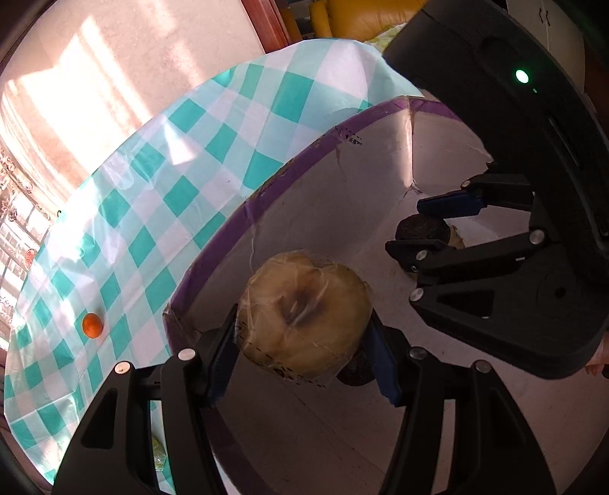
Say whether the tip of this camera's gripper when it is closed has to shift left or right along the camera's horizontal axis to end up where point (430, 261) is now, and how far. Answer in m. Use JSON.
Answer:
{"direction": "right", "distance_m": 0.060}

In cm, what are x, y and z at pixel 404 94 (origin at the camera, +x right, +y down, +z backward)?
(9.2, -14.2, -16.5)

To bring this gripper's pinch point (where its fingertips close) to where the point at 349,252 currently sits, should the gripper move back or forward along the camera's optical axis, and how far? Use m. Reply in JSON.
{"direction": "forward", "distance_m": 0.084}

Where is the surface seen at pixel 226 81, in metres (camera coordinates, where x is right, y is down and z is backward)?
(-0.141, -0.311, -0.332)

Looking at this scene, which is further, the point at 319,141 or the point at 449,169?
the point at 449,169

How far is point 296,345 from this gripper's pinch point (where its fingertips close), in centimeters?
4.2

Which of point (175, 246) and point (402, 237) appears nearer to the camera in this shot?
point (402, 237)

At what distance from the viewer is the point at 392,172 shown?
0.205 metres

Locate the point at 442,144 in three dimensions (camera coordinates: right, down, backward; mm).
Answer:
(123, -94, -166)

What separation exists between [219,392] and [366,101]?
262 millimetres

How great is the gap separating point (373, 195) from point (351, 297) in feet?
0.433

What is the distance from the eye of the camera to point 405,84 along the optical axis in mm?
162

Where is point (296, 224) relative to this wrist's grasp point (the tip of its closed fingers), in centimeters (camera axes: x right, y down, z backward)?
(-0.5, -5.3, -3.0)

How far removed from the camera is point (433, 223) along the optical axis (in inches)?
5.77

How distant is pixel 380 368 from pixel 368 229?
0.517 feet

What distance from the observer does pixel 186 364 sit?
66 millimetres

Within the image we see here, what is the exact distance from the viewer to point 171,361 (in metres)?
0.067

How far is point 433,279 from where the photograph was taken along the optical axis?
0.095 meters

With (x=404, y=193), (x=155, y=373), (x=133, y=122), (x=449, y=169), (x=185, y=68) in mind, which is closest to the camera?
(x=155, y=373)

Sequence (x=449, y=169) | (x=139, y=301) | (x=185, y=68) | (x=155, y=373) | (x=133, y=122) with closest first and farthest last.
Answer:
(x=155, y=373)
(x=449, y=169)
(x=139, y=301)
(x=185, y=68)
(x=133, y=122)

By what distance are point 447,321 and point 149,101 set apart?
2.896 ft

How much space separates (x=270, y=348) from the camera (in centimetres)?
8.9

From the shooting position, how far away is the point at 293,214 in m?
0.155

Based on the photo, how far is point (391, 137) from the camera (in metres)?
0.176

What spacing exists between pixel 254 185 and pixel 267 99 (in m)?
0.121

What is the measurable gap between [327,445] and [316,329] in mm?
109

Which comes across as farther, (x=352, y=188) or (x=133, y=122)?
(x=133, y=122)
